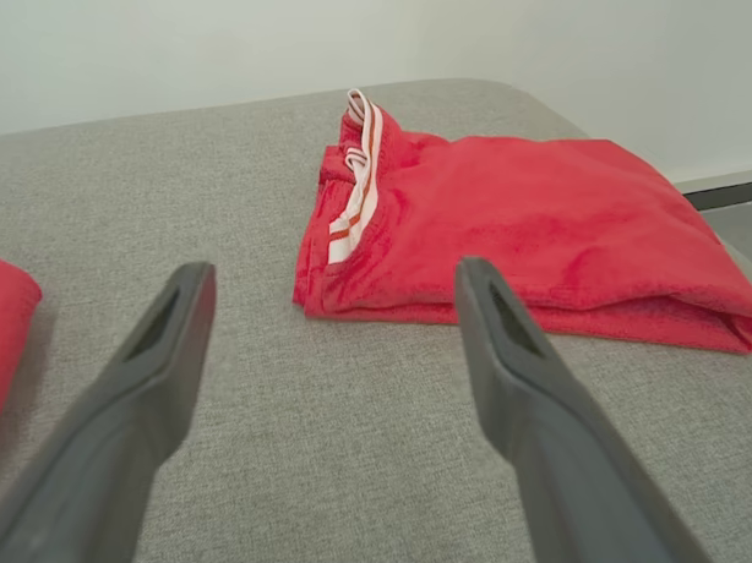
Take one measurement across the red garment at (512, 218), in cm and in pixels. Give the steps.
Actual size ~ 20.6 cm
Endpoints: (316, 202), (714, 235)
Size in pixels = sqrt((714 - 316)**2 + (235 - 202)**2) = 399 px
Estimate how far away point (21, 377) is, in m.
0.248
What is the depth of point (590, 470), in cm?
7.0
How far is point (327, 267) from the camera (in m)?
0.257
